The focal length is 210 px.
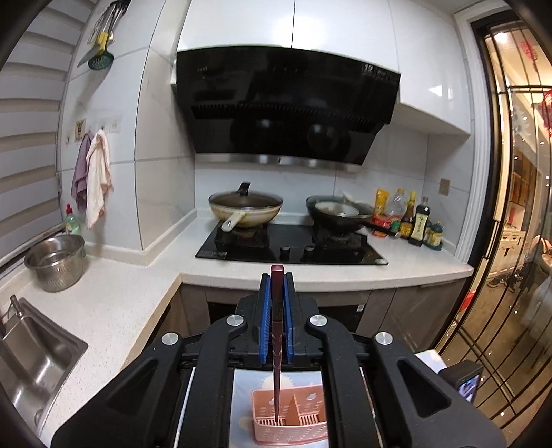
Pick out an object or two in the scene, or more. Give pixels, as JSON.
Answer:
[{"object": "dark red chopstick", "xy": [277, 345]}]

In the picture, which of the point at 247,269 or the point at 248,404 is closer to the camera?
the point at 248,404

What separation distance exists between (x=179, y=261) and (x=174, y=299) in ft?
0.471

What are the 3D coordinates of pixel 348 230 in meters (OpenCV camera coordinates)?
(0.309, 0.027, 0.872)

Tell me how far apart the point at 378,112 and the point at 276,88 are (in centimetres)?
42.4

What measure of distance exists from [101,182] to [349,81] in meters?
0.948

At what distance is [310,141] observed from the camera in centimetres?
96.5

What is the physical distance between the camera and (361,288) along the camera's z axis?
67.5 cm

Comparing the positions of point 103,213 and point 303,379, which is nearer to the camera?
point 303,379

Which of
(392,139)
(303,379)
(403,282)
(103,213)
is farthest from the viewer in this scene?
(392,139)

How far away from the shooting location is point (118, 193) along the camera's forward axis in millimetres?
554

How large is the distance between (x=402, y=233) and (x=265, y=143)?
0.891 metres

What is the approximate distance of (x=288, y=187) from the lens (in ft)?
3.784

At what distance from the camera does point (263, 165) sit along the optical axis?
111.2cm

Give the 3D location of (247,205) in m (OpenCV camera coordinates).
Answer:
(-0.112, -0.072, 0.820)

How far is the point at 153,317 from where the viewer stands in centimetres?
43.6

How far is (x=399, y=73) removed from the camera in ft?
1.933

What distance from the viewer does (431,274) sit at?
69.2 centimetres
